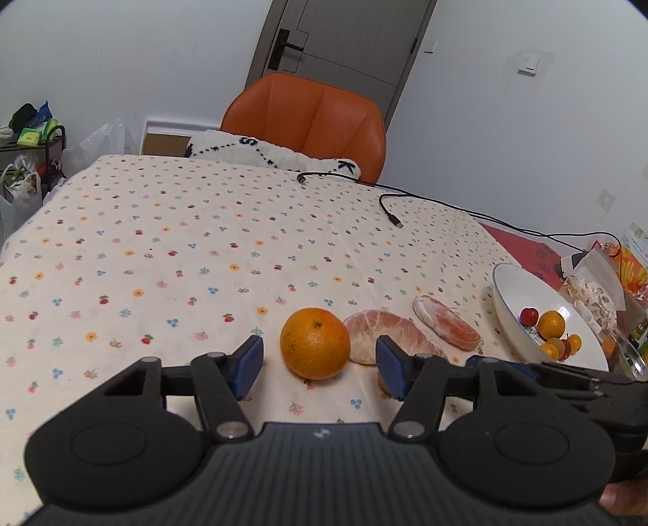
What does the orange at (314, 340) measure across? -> 1.6 inches
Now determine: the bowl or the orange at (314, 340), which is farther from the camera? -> the bowl
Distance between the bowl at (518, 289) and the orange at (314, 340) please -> 12.4 inches
